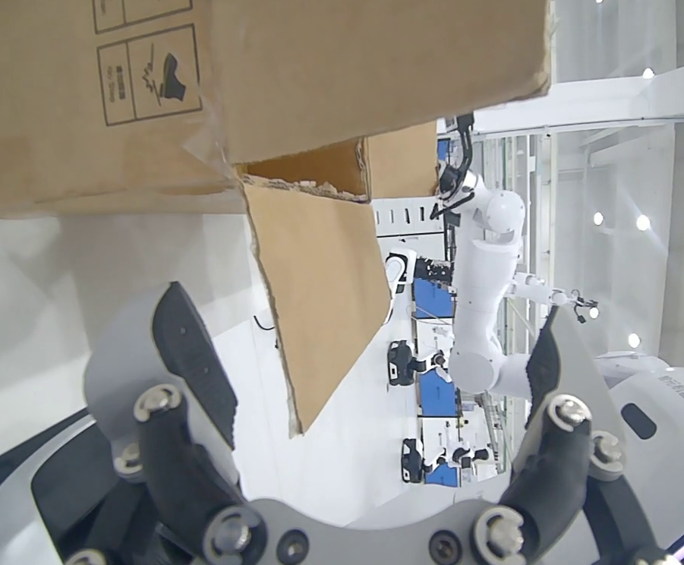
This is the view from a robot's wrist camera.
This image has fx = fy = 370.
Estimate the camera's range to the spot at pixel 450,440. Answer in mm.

Depth: 6036 mm.

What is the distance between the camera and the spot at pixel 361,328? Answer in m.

The spot at pixel 361,328 sits about 0.289 m away.

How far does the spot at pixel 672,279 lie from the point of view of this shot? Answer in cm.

Looks like 447.0 cm.

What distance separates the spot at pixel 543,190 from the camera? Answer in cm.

That's 616.0 cm.

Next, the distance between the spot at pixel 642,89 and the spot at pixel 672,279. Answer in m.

The distance is about 2.517 m.

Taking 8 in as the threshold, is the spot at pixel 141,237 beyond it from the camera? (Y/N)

Y

